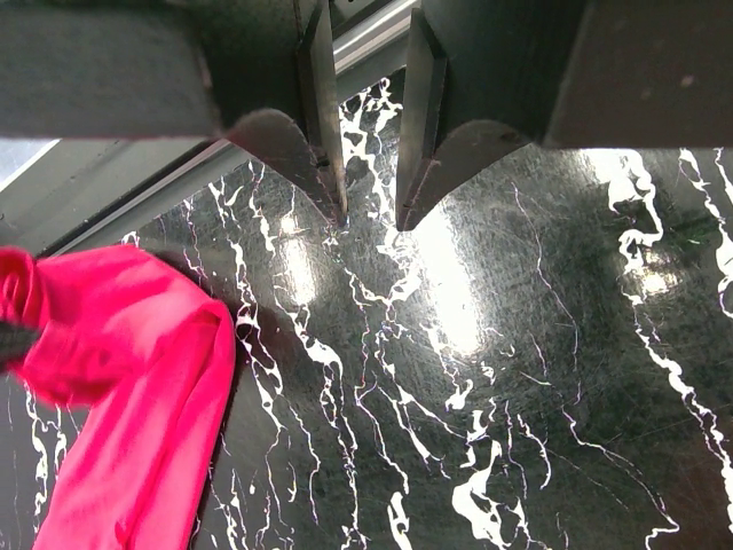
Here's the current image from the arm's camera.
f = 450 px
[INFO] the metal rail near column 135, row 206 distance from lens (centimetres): 45.6
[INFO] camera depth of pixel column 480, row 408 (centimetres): 26.4
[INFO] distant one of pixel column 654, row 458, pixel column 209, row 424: pixel column 209, row 424
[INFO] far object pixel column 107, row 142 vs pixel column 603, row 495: pixel column 107, row 142
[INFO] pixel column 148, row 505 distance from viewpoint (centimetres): 38.1
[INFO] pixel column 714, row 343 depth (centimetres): 21.4
